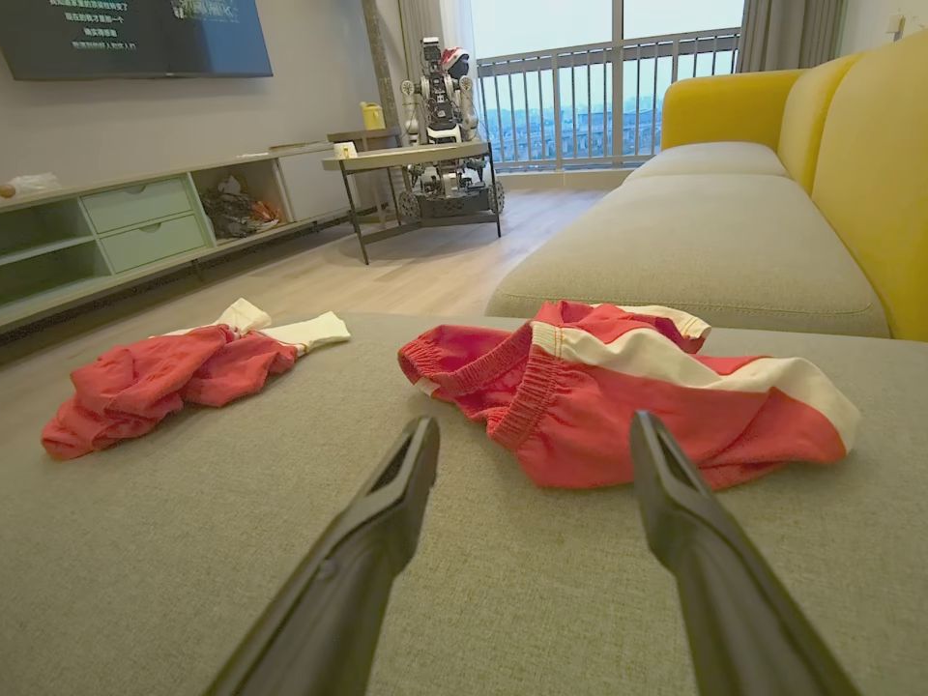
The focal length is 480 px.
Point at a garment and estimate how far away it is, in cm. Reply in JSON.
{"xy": [553, 380], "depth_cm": 25.2}
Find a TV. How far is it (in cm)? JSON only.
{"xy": [72, 40], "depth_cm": 174.8}
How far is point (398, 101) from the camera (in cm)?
333.1
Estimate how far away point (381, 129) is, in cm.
297.3
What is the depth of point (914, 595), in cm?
19.5
